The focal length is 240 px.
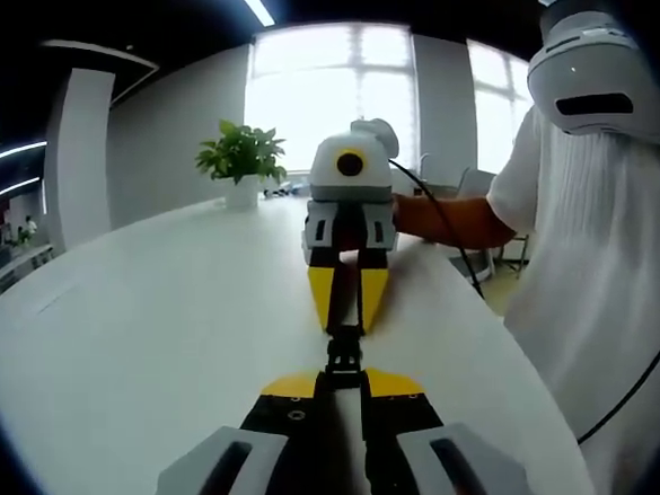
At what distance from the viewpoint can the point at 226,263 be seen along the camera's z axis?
0.31 m

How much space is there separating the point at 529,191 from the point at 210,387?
385 millimetres

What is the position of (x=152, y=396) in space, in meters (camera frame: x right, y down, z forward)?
(-0.112, 0.091, 0.096)

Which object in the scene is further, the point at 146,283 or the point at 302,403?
the point at 146,283

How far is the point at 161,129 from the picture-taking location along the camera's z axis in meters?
2.00

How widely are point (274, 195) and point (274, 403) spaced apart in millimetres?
1252

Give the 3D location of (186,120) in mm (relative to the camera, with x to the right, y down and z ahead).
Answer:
(-1561, -1412, 1990)

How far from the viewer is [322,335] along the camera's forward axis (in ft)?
0.55

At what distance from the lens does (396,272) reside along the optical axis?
0.27 meters

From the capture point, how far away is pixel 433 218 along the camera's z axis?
0.32 m

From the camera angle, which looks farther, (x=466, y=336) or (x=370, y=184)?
(x=370, y=184)

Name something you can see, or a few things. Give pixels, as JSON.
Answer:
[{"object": "black cable", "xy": [468, 266]}]

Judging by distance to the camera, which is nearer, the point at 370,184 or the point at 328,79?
the point at 370,184

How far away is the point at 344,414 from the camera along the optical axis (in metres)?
0.10

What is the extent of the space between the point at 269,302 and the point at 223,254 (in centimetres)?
18.3

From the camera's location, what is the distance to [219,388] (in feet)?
0.38

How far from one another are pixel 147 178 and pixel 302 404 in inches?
125.41

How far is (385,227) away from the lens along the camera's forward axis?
0.682 feet
